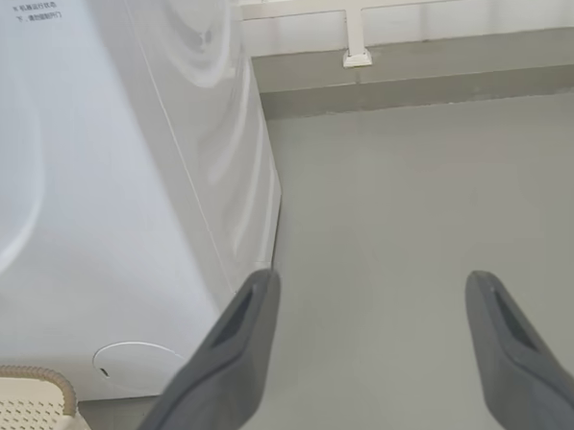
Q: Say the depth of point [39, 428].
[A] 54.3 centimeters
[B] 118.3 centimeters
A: A
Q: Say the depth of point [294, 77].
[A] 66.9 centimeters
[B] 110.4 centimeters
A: B
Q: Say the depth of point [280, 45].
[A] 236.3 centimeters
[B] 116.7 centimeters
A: B
